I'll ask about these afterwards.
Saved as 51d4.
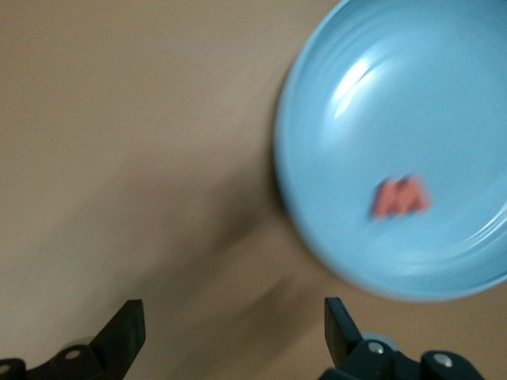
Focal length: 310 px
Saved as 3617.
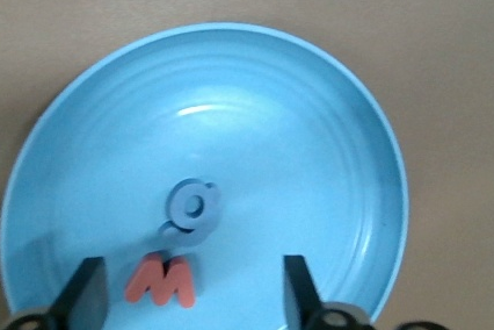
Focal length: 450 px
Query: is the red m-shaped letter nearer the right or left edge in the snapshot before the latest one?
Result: right
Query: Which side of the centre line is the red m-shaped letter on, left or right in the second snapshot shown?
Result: left
